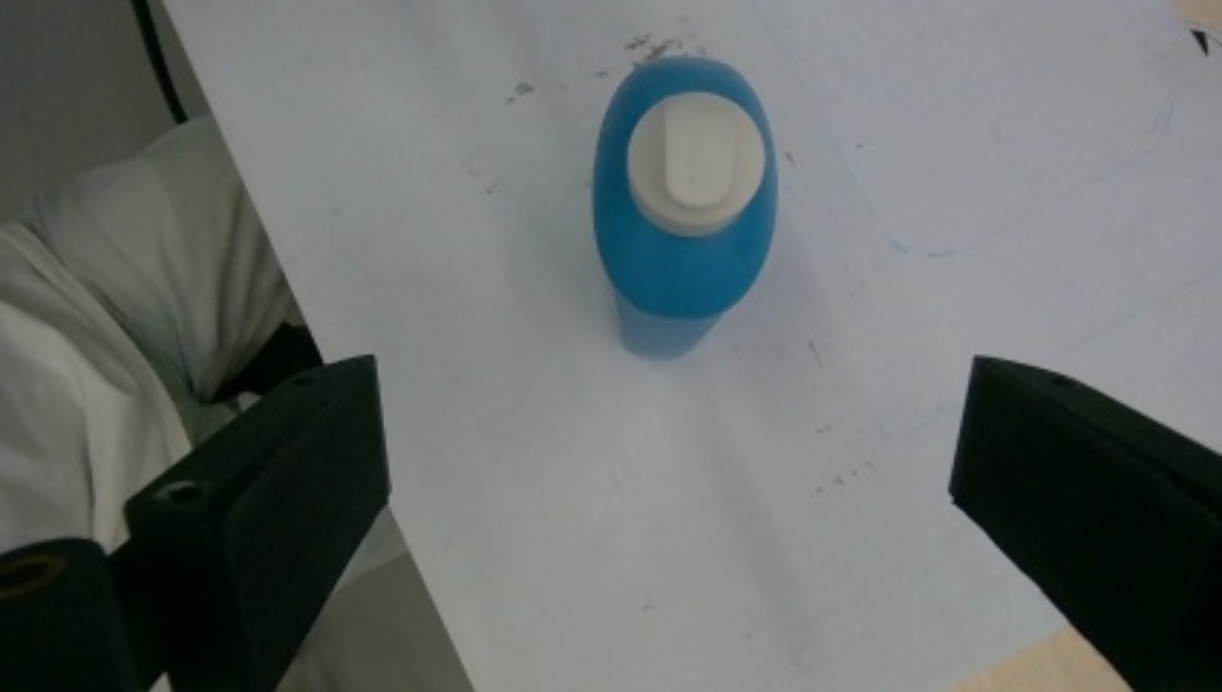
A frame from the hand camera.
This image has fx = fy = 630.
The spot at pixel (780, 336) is 0.0 cm above the work surface.
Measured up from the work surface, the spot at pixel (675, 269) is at 16.5 cm.
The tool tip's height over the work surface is 22.1 cm.
